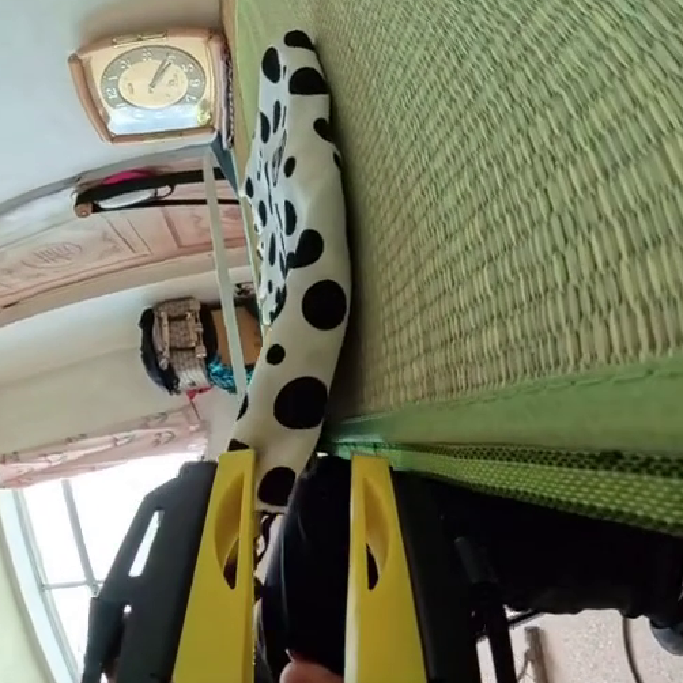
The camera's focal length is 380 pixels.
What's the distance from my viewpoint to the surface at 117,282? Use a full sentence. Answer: The range from the camera to the surface at 117,282 is 2.11 m.
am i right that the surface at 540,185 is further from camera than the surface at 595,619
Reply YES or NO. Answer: NO
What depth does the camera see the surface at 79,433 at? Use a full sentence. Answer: The camera sees the surface at 79,433 at a depth of 2.80 m.
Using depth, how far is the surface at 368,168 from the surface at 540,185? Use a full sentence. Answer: The Euclidean distance from the surface at 368,168 to the surface at 540,185 measures 0.13 m.
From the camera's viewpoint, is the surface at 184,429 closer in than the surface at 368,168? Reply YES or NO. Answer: NO
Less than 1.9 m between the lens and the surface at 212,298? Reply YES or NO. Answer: NO
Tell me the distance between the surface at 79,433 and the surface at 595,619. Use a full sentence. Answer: The direct distance between the surface at 79,433 and the surface at 595,619 works out to 3.62 m.
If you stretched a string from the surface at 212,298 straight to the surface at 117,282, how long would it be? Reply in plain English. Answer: Straight-line distance, the surface at 212,298 to the surface at 117,282: 0.65 m.
